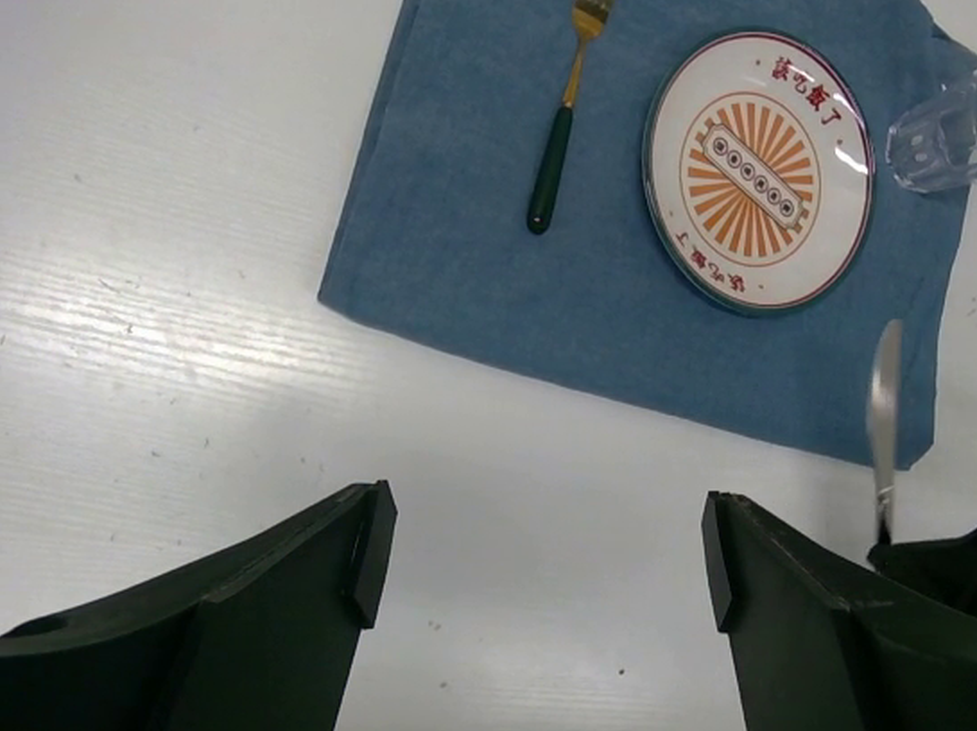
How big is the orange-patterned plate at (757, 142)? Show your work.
Physical span ≈ 19.6 cm
Edges: (759, 33), (759, 310)
Span in pixels = 310 - 33 = 277 px
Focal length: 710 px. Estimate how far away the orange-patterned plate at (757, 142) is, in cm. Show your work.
Depth = focal length * physical span / span in pixels = 710 * 19.6 / 277 = 50.2 cm
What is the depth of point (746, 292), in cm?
50.7
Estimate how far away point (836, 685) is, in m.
0.082
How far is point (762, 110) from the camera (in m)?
0.510
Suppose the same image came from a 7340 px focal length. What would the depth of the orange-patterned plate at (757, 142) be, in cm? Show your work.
Depth = focal length * physical span / span in pixels = 7340 * 19.6 / 277 = 519.4 cm
